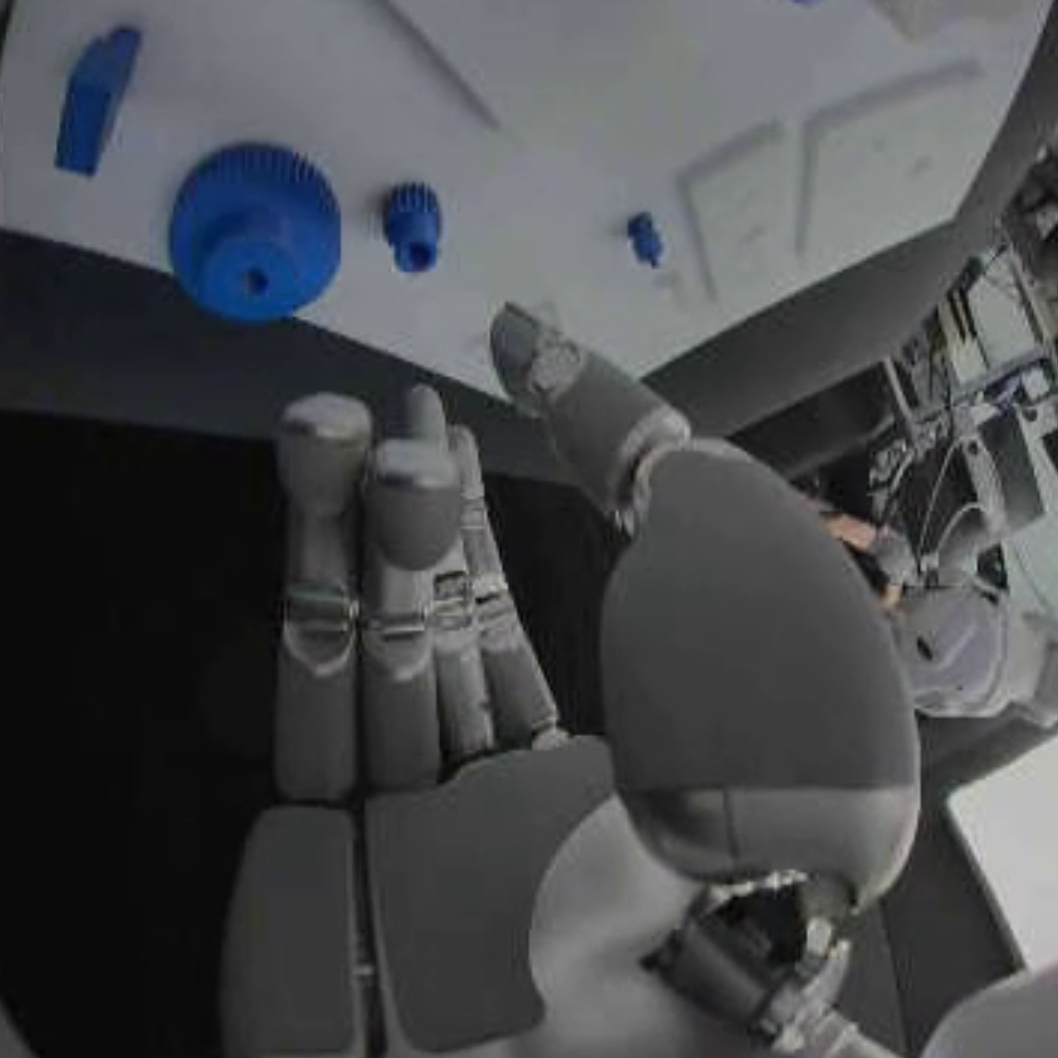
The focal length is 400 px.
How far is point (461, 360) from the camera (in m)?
0.232
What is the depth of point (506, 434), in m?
0.381
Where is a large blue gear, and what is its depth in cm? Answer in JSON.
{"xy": [252, 234], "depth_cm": 8.7}
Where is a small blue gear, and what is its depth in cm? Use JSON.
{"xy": [410, 222], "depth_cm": 11.6}
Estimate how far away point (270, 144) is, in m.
0.083
